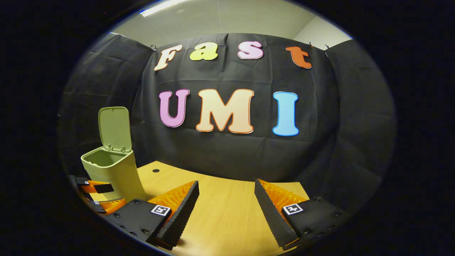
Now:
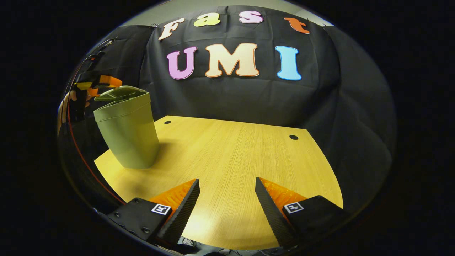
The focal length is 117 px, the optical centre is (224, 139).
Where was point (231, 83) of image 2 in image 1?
[223, 140]
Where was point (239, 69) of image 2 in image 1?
[232, 124]
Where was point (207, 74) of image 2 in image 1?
[198, 127]
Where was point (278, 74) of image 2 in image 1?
[274, 129]
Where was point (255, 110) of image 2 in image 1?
[247, 169]
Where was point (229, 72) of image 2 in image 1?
[221, 128]
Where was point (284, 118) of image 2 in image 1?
[277, 176]
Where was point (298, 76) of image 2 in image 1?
[295, 131]
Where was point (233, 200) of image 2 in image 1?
out of view
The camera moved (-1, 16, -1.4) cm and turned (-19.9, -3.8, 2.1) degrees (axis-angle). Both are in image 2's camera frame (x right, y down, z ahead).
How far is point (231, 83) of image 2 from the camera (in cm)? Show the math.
In image 1: (223, 140)
Lens distortion: too large to triangulate
Estimated depth: about 63.3 cm
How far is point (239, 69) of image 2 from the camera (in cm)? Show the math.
In image 1: (232, 124)
Lens distortion: too large to triangulate
Estimated depth: about 57.3 cm
